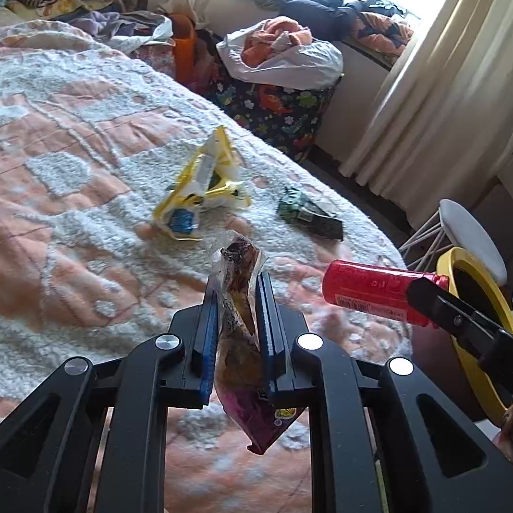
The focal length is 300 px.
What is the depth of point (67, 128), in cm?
23.9
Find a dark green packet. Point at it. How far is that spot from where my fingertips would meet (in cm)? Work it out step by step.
Where the fingertips would meet: at (233, 293), depth ≈ 13.1 cm
Dark green packet: at (310, 218), depth ≈ 27.4 cm
Ahead = object depth − fingertip depth = 27.4 − 13.1 = 14.3 cm
Right of the fingertips ≈ 7.2 cm
Down from the fingertips ≈ -3.3 cm
Distance = √(ahead² + right² + down²) = √(14.3² + 7.2² + (-3.3)²) = 16.3 cm
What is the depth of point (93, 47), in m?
0.425
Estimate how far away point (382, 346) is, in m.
0.215
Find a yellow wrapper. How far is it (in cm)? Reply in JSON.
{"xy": [204, 192], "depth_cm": 21.7}
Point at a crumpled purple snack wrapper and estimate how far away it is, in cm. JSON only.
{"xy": [238, 343], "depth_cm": 9.6}
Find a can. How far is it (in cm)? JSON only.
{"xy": [374, 298], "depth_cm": 17.9}
